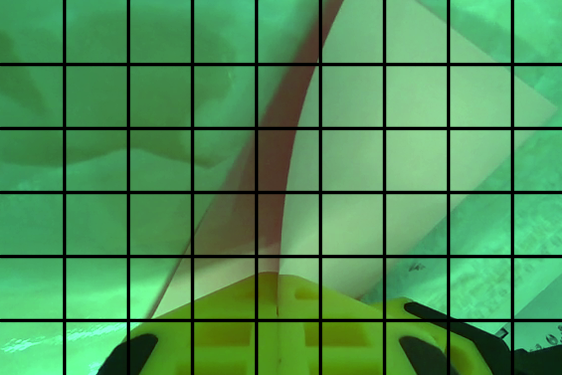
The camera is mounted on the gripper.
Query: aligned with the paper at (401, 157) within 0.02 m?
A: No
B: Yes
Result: A
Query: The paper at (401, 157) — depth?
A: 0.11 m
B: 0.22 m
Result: A
